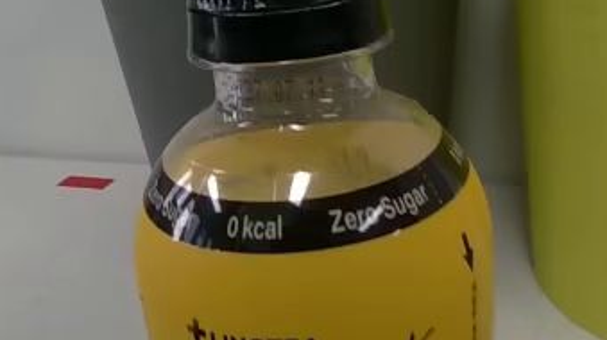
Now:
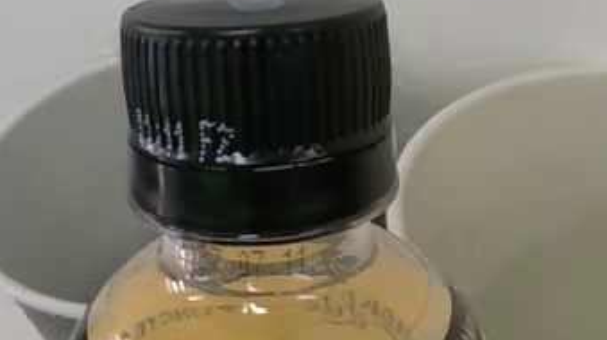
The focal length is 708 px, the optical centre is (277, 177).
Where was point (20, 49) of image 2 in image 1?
out of view
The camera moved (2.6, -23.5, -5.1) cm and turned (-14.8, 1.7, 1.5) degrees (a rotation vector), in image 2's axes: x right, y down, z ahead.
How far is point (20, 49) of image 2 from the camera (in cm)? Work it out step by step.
Same point in image 1: out of view, so can't triangulate
Depth ≈ 47.4 cm
